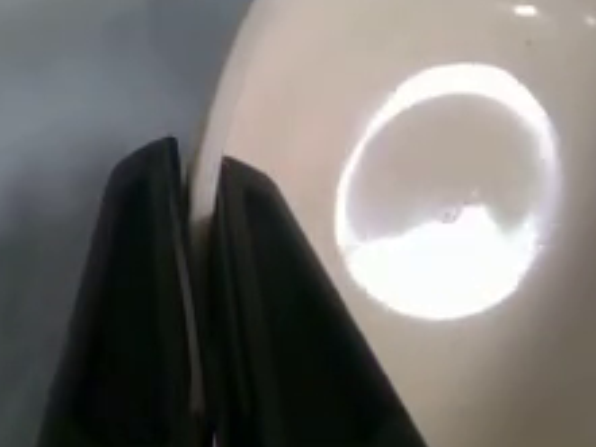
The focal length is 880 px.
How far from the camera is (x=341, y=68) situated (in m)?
0.18

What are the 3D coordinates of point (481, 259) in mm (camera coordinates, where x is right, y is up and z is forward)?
(39, -8, 205)

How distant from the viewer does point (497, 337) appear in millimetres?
206

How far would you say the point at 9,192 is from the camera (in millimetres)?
692

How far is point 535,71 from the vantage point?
0.20 metres

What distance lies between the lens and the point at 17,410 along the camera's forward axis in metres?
0.70

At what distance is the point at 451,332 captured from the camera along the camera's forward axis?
0.667 ft

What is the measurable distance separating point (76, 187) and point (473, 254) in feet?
1.81

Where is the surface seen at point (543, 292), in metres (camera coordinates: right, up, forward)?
(0.053, -0.015, 0.209)

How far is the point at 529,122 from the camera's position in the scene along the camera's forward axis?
0.20 meters

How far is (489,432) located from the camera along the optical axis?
198 mm

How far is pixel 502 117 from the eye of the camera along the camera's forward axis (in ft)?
0.66

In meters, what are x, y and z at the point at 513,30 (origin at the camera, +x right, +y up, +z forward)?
(0.043, 0.040, 0.193)
